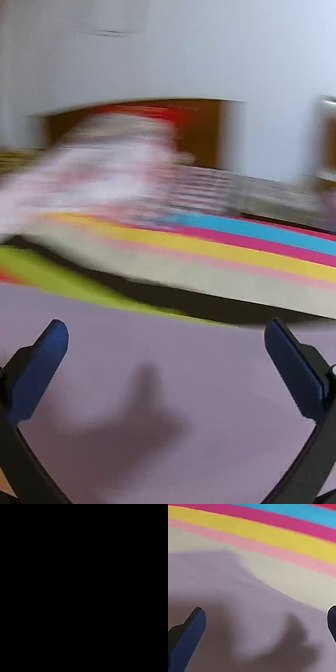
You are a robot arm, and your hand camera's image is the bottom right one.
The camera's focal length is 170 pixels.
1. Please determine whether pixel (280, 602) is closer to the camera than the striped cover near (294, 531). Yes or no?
Yes.
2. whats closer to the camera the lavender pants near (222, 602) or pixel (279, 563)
The lavender pants near (222, 602).
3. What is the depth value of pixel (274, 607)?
7.6 inches.
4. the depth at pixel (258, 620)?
7.3 inches.
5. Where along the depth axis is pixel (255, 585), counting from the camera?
8.3 inches.
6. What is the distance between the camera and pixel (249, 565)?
9.3 inches.
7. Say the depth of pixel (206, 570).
9.1 inches.
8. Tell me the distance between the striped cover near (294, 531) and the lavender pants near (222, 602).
6.7 inches.
